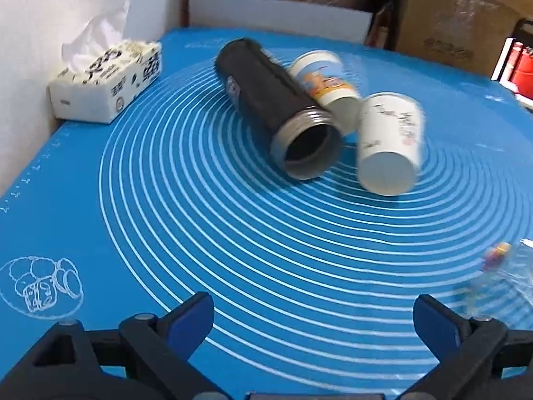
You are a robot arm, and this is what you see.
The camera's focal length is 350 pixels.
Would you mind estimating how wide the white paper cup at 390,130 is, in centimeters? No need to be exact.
Approx. 5 cm

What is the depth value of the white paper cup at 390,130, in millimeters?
Approx. 286 mm

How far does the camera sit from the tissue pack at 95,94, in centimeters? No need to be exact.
Approx. 30 cm

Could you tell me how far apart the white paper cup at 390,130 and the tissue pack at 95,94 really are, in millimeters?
Approx. 296 mm

